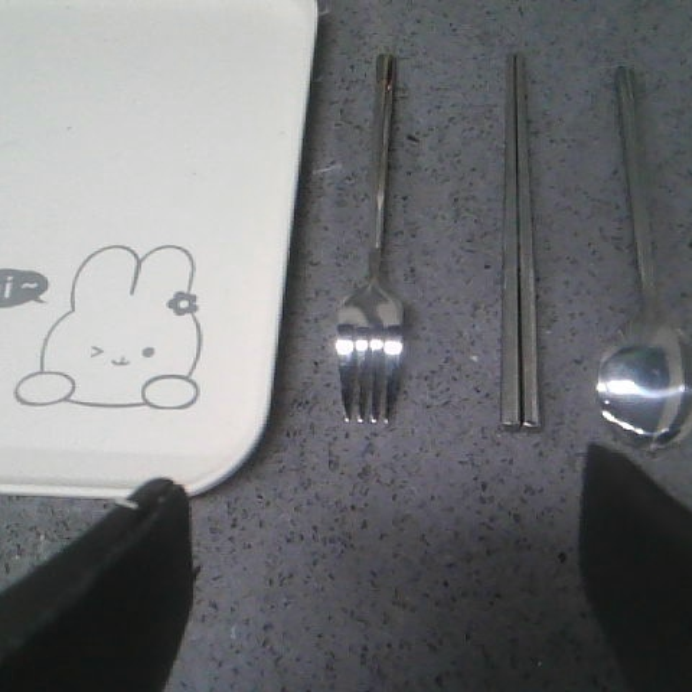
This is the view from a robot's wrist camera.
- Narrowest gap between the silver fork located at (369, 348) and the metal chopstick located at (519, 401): 3.7 cm
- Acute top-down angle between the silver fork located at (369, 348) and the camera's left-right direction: 88°
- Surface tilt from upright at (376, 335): 87°
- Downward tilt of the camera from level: 63°
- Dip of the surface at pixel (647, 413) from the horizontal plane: 3°
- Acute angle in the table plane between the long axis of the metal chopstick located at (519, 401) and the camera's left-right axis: 84°
